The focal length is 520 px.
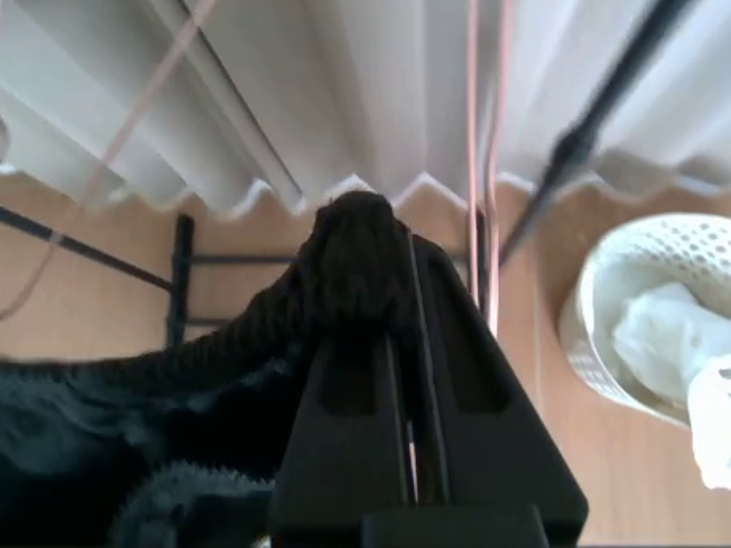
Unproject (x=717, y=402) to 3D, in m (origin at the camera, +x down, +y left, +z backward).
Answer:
(0.207, -0.567, -0.839)

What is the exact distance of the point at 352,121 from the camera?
948mm

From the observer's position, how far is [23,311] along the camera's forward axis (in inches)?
54.15

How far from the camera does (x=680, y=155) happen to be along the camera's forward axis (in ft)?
3.48

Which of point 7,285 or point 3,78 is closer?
point 3,78

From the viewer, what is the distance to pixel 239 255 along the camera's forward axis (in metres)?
1.34

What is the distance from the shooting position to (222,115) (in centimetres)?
88.5

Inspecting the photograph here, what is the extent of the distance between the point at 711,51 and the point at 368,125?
1.732 ft

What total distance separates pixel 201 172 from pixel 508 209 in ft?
2.43

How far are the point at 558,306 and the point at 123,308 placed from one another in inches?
43.32

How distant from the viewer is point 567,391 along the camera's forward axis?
1195 mm

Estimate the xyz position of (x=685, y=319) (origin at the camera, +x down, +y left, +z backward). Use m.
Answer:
(0.093, -0.653, -1.064)

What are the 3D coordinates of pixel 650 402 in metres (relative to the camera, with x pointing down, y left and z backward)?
(0.248, -0.550, -1.006)

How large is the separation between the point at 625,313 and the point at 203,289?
40.28 inches

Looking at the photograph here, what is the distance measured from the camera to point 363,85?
0.81 m

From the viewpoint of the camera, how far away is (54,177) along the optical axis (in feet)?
4.04

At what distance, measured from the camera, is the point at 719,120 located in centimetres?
90.6

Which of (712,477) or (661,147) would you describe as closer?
(712,477)

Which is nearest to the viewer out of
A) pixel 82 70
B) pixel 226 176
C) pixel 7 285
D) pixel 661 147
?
pixel 82 70

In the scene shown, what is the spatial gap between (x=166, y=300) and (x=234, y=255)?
0.703 feet

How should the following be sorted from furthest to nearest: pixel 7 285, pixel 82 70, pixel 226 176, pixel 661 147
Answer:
pixel 7 285
pixel 226 176
pixel 661 147
pixel 82 70

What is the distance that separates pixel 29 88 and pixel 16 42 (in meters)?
0.12

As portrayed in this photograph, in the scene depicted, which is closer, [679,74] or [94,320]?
[679,74]
